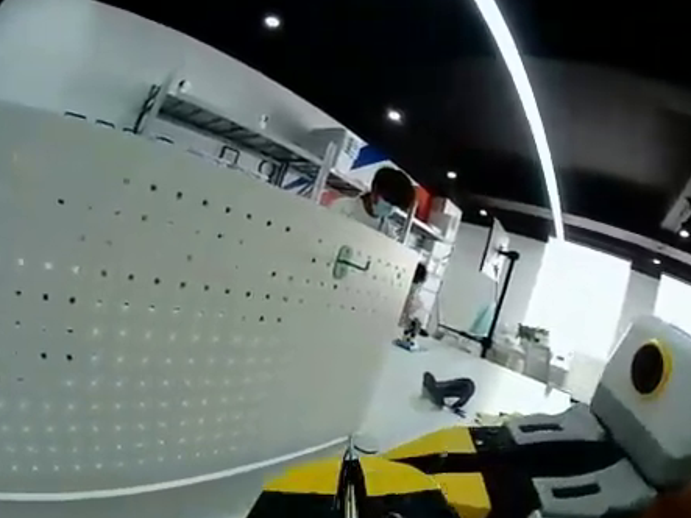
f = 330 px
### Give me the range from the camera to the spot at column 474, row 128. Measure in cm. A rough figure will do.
Around 337 cm

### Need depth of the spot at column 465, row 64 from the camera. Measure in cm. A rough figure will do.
Around 232 cm

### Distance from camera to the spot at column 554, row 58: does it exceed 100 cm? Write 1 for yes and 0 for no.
1

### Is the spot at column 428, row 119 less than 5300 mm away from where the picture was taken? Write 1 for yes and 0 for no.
1

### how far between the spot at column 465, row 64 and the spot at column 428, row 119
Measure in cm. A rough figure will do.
Around 121 cm

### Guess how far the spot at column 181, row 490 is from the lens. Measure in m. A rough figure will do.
Around 0.29 m

